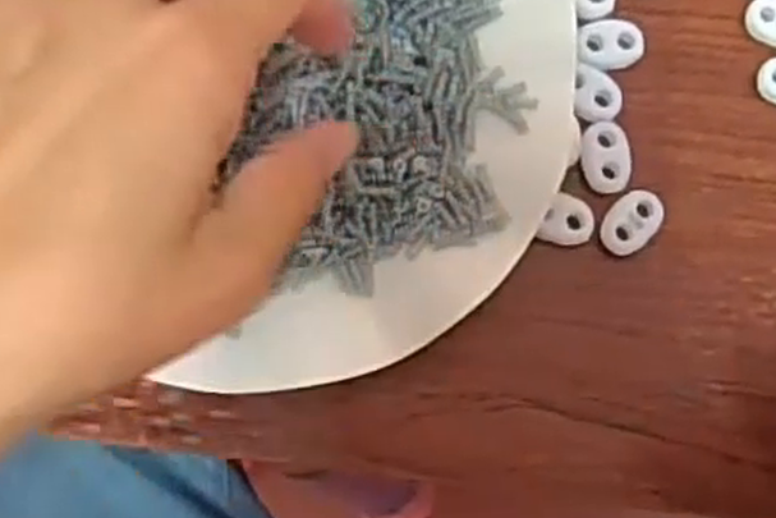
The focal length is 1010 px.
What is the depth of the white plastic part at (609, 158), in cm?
31.8
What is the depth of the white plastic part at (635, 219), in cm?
31.9
